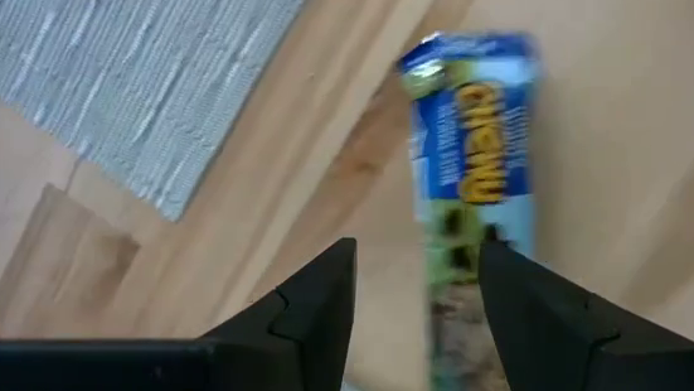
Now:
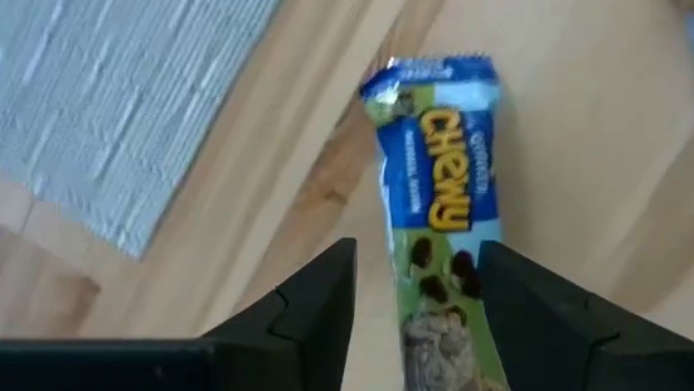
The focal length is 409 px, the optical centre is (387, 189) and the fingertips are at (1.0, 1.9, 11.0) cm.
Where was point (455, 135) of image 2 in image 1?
[490, 110]
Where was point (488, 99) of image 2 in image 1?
[526, 76]
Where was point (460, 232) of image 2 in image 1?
[491, 205]
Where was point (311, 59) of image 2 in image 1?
[350, 33]
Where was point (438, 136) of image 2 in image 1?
[473, 110]
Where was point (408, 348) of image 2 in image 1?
[432, 316]
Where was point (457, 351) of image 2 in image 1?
[480, 320]
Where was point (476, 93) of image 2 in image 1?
[515, 70]
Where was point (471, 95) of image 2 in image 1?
[509, 71]
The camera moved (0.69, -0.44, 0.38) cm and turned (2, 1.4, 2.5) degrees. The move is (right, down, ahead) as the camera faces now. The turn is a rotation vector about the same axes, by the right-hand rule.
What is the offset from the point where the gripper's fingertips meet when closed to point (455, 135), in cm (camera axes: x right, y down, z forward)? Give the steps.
In image 1: (490, 110)
Lens distortion: small
With the camera's turn undone = (490, 110) rotated by (-2, -1.4, -2.5) degrees = (476, 121)
Parallax in x = 476 - 455 = 21 px
Pixels from centre = 476 - 387 = 89 px
Depth = (focal length * move right - pixels from centre * move ahead) / parallax = (409 * 0.69 - 89 * 0.38) / 21 = (282.21 - 33.82) / 21 = 248.39 / 21 = 11.8 cm
Right of the camera = (x - centre x) * depth / focal length = (455 - 387) * 11.8 / 409 = 2.0 cm
Down from the camera = (y - centre y) * depth / focal length = (135 - 189) * 11.8 / 409 = -1.6 cm
Offset = (right, down, depth) - fingertips = (2.0, -1.6, 11.8) - (1.0, 1.9, 11.0) = (1.0, -3.5, 0.8) cm
Is that point where the fingertips would close? no
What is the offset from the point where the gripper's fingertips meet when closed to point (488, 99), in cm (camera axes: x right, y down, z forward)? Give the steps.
In image 1: (526, 76)
Lens distortion: small
With the camera's turn undone = (526, 76) rotated by (-2, -1.4, -2.5) degrees = (509, 86)
Parallax in x = 509 - 488 = 21 px
Pixels from centre = 509 - 387 = 122 px
Depth = (focal length * move right - pixels from centre * move ahead) / parallax = (409 * 0.69 - 122 * 0.38) / 21 = (282.21 - 46.36) / 21 = 235.85 / 21 = 11.2 cm
Right of the camera = (x - centre x) * depth / focal length = (488 - 387) * 11.2 / 409 = 2.8 cm
Down from the camera = (y - centre y) * depth / focal length = (99 - 189) * 11.2 / 409 = -2.5 cm
Offset = (right, down, depth) - fingertips = (2.8, -2.5, 11.2) - (1.0, 1.9, 11.0) = (1.8, -4.4, 0.2) cm
Is that point where the fingertips would close? no
